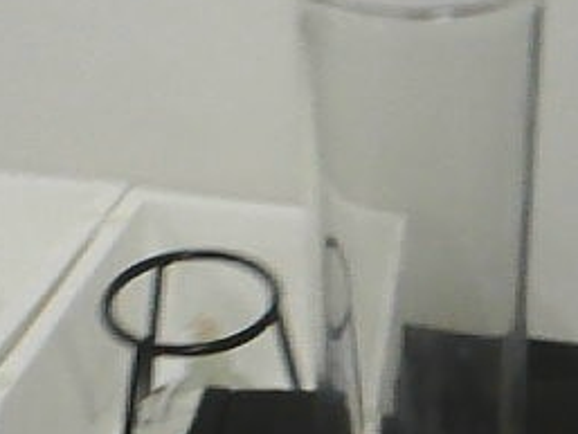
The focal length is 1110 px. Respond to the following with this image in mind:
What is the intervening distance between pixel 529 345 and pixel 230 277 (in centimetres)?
23.2

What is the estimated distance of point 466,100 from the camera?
0.096m

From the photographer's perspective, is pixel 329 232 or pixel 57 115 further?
pixel 57 115

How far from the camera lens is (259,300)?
0.539 metres

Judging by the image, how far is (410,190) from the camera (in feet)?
0.321

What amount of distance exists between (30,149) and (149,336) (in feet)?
0.789

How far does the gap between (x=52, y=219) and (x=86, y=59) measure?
0.315 feet

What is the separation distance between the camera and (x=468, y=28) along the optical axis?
0.095 metres

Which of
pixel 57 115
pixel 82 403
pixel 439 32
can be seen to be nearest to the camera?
pixel 439 32

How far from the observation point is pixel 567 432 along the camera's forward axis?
0.098m

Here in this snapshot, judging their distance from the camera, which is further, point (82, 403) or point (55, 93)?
point (55, 93)

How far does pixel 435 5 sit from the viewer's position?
0.314 feet

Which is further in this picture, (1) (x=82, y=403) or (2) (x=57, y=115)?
(2) (x=57, y=115)

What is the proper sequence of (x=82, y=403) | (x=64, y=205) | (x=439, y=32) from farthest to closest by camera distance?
(x=64, y=205) > (x=82, y=403) > (x=439, y=32)

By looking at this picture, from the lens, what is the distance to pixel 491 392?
9.7 centimetres

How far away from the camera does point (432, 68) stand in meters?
0.095

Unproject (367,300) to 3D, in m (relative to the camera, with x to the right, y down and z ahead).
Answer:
(0.007, 0.008, 0.101)

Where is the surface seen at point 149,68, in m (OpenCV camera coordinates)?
(-0.080, -0.086, 0.659)

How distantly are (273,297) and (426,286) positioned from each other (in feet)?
1.353

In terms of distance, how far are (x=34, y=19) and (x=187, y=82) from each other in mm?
93

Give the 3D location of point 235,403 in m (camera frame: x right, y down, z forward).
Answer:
(-0.005, 0.018, 0.109)

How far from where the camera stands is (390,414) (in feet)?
0.330
